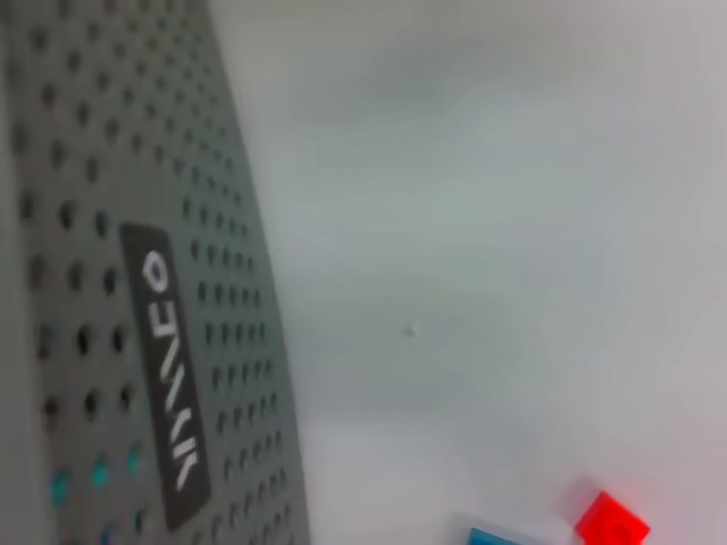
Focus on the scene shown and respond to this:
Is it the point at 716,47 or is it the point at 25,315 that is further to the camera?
the point at 716,47

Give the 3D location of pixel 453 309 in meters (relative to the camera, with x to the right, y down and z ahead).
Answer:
(0.033, 0.011, 0.230)

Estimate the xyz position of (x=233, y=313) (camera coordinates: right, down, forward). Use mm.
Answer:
(-31, 9, 177)

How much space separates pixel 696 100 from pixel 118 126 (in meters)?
0.18

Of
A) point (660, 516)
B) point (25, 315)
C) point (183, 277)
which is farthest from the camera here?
point (660, 516)

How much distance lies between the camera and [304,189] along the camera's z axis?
24.0cm

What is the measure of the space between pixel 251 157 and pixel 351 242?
4.7cm

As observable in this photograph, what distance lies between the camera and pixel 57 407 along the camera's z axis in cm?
9.8

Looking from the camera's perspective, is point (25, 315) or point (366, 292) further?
point (366, 292)

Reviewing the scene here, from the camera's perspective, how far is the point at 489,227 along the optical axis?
23.0 centimetres

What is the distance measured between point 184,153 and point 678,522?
0.598 feet

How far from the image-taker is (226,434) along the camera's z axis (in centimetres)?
16.0

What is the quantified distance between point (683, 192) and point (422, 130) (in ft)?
0.28

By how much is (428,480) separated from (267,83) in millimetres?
147

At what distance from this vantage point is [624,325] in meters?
0.22

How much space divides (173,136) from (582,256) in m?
0.13

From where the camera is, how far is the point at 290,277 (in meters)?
0.24

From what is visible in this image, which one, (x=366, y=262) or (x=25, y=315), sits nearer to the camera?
(x=25, y=315)

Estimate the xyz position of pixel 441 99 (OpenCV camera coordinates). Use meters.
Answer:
(0.029, -0.060, 0.235)

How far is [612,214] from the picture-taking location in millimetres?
224

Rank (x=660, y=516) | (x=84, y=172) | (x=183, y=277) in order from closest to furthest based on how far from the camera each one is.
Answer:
(x=84, y=172) < (x=183, y=277) < (x=660, y=516)

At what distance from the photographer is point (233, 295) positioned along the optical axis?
0.601ft

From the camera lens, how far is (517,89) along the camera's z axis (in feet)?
0.76
